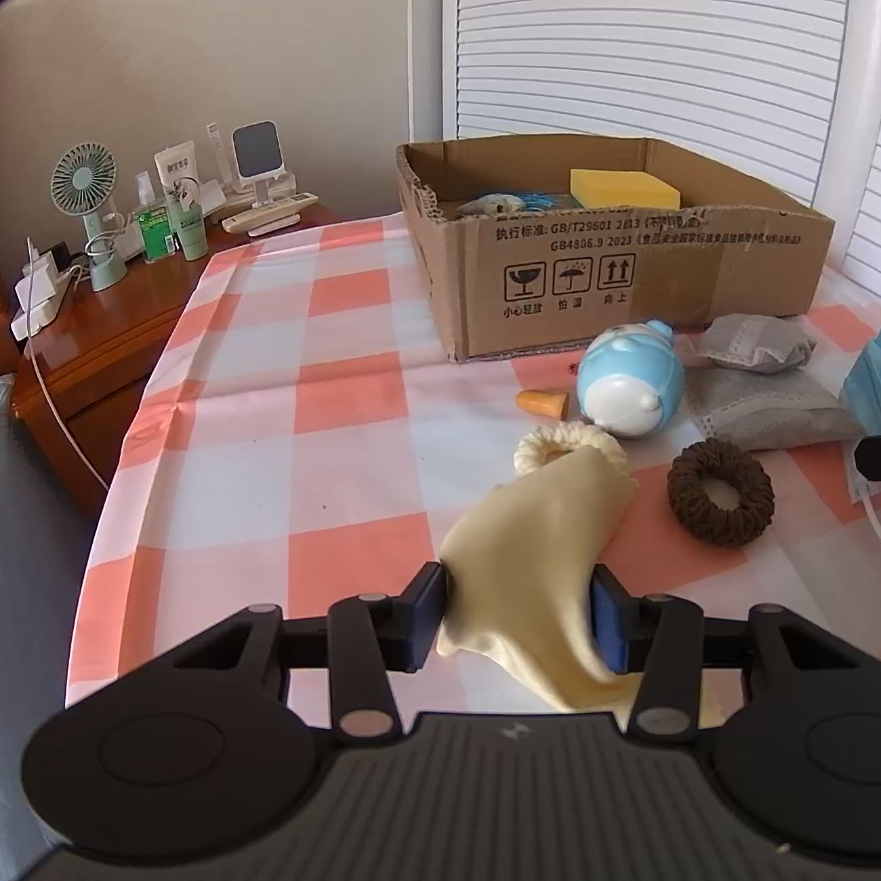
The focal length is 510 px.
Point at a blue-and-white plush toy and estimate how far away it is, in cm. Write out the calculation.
Position in the image: (631, 371)
Edge pixels: (621, 325), (638, 436)
Span in pixels = sqrt((638 - 621)**2 + (436 - 325)**2) = 112 px
True span ~ 4.5 cm
Depth = focal length * true span / span in pixels = 510 * 4.5 / 112 = 20.5 cm
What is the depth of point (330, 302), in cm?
29.9
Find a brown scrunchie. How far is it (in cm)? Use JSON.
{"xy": [722, 460], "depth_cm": 18.6}
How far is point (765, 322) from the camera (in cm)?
23.3
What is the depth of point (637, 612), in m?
0.098
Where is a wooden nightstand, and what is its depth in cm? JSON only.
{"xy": [100, 350], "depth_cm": 37.8}
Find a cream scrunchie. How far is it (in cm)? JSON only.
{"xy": [548, 442], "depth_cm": 19.5}
